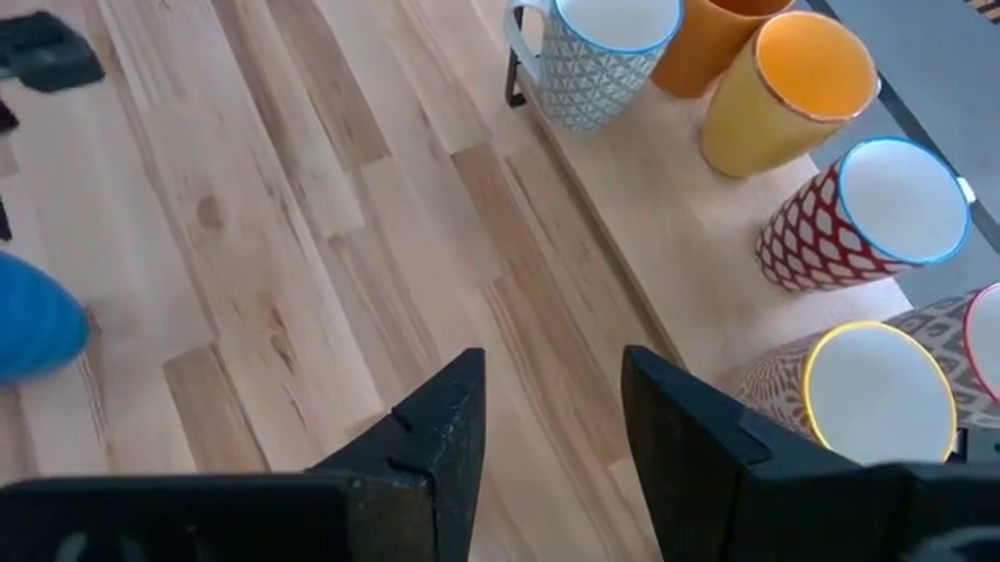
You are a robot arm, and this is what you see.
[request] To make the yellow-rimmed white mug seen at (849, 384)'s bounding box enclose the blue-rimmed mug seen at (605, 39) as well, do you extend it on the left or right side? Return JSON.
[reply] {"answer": "left"}
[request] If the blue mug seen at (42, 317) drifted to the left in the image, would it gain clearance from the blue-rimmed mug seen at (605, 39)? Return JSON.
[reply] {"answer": "yes"}
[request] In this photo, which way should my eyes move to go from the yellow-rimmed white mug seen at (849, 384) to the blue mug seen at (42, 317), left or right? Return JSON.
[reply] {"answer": "left"}
